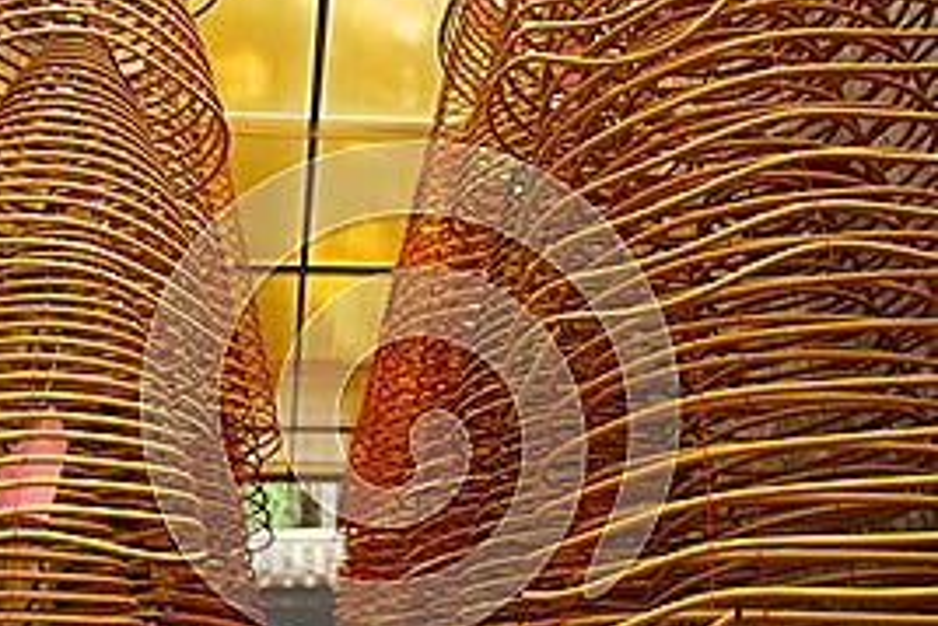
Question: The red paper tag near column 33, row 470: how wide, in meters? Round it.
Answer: 0.08 m or so.

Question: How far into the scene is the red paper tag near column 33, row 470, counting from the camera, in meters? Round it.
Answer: Depth: 1.94 m.

